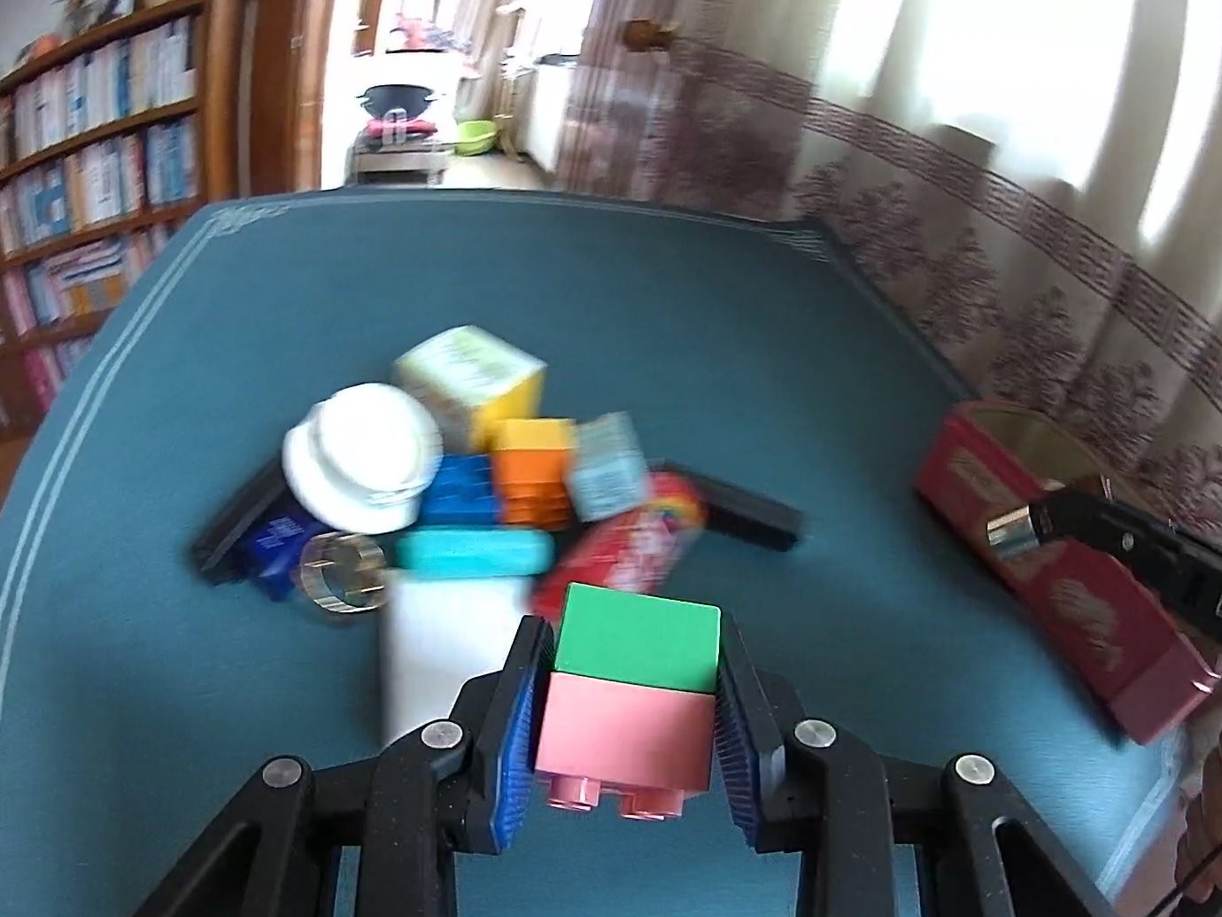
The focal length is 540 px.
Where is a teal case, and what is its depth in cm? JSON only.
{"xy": [472, 552], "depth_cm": 18.7}
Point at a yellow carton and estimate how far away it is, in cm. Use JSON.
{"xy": [476, 375], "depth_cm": 23.0}
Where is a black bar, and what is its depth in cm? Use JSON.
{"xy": [751, 512], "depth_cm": 25.1}
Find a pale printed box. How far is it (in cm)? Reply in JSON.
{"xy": [609, 468], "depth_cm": 20.7}
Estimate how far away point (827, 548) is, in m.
0.27
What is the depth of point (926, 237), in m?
0.52
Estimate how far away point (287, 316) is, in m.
0.30
